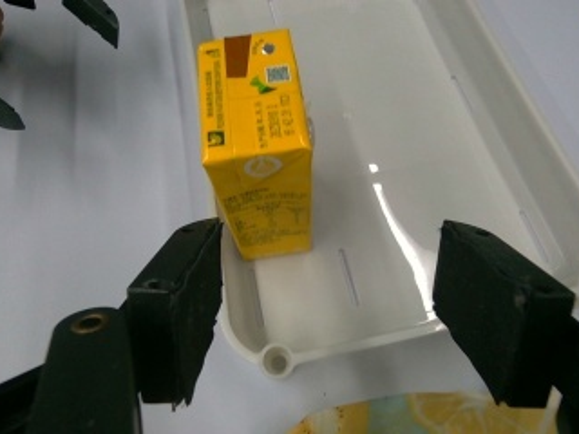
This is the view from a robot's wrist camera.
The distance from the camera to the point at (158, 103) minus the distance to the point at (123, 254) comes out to 0.052 metres.
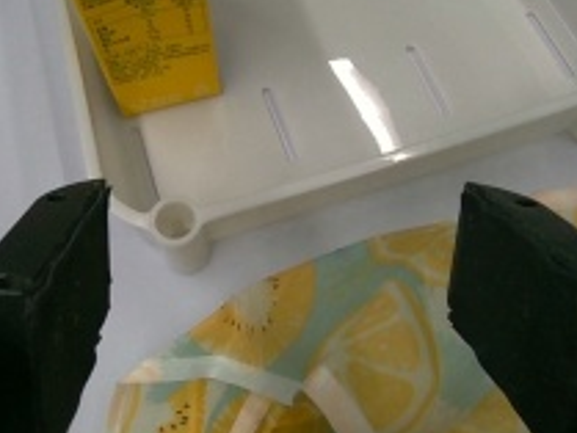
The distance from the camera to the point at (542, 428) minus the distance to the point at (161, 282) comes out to -0.135 metres.
